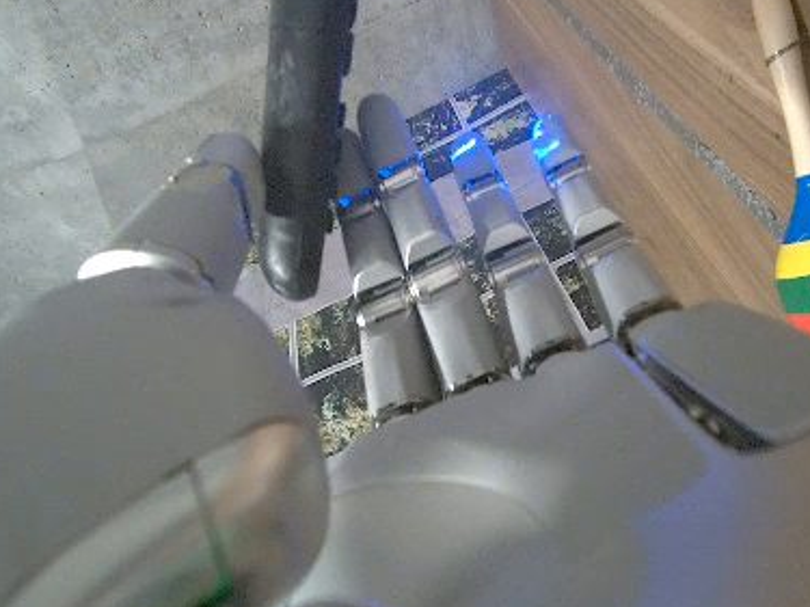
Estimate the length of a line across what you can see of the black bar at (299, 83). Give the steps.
True span ≈ 1.8 cm
Opposite edges: (266, 80), (339, 87)
Apparent span = √((339 - 266)² + (87 - 80)²) = 73 px
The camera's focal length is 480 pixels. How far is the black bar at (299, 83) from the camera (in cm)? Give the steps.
Depth = focal length × true span / apparent span = 480 × 1.8 / 73 = 11.8 cm
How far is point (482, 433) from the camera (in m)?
0.071
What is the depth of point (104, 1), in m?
0.753
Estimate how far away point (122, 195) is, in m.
0.963
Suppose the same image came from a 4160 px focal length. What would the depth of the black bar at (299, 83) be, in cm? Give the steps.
Depth = focal length × true span / apparent span = 4160 × 1.8 / 73 = 102.6 cm
